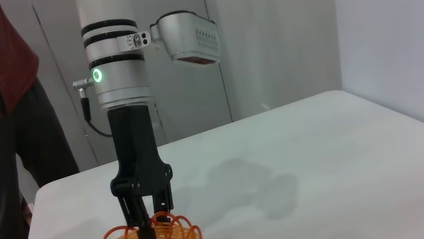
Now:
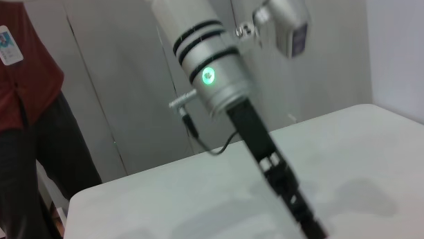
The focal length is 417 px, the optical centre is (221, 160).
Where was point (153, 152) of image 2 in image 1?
hidden
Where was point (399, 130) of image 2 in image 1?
[365, 115]
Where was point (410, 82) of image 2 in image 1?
[375, 66]
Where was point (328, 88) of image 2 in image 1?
[299, 75]
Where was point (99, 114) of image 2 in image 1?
[69, 105]
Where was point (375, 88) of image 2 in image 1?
[342, 73]
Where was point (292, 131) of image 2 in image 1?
[262, 118]
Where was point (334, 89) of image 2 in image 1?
[304, 76]
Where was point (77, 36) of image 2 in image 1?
[42, 25]
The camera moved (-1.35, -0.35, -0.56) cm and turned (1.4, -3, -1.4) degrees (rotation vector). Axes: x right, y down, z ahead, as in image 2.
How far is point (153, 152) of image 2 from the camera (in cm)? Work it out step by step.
In image 1: hidden, so can't triangulate
Depth by eye ≈ 183.9 cm
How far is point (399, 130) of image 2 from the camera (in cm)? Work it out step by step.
In image 1: (365, 115)
Lens distortion: small
Corrected for the turn = (365, 115) rotated by (-1.4, 3, 1.4) degrees = (391, 128)
Disparity in x = 391 - 399 = -8 px, too small to triangulate
Depth by eye ≈ 68.0 cm
